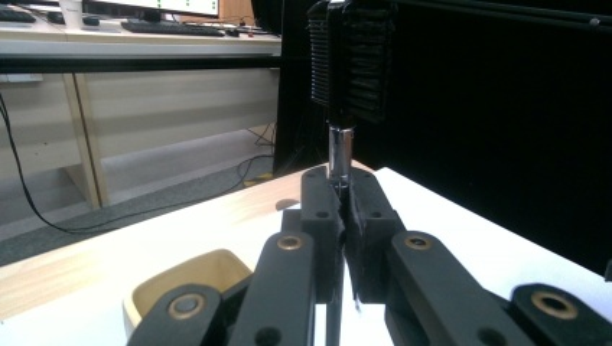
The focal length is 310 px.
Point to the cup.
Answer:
(189,280)

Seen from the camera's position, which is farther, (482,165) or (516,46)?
(482,165)

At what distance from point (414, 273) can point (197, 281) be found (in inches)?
8.33

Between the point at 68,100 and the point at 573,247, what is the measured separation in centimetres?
168.0

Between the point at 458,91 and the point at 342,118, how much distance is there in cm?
105.2

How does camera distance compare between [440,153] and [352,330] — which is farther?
[440,153]

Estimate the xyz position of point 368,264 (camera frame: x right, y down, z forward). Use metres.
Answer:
(0.016, 0.023, 0.079)

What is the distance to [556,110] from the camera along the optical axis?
0.817 m

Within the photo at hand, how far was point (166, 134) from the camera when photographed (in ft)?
4.791

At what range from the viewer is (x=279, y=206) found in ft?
1.693

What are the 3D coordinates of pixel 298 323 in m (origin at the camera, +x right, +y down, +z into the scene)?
(-0.001, 0.024, 0.049)

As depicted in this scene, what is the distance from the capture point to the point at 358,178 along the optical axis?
0.323ft

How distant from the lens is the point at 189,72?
1.409 metres

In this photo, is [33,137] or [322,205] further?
[33,137]

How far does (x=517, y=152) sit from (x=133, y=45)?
1346 millimetres

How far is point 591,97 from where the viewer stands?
764 mm

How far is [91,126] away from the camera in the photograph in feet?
3.988

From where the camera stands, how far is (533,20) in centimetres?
80.2
